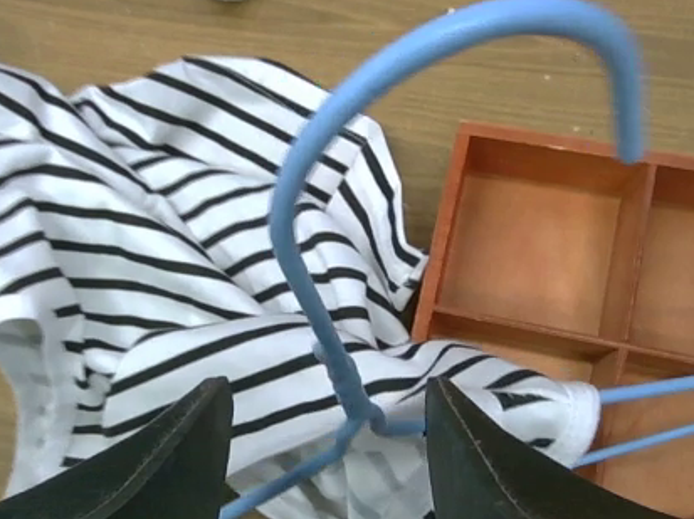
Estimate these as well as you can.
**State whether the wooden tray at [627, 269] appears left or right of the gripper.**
Right for the wooden tray at [627, 269].

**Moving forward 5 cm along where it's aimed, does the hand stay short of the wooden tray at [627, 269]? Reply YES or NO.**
YES

